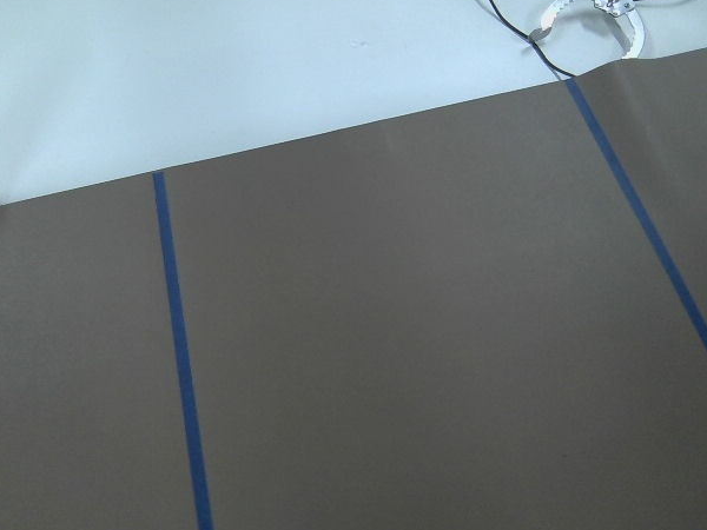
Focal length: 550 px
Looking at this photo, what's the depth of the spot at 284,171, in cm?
49.4 cm

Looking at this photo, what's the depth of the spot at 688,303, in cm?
44.5 cm

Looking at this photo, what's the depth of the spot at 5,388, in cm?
41.6 cm

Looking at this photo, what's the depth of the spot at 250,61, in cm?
68.2 cm

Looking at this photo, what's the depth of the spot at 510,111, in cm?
52.1 cm

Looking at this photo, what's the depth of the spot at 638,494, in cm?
38.7 cm

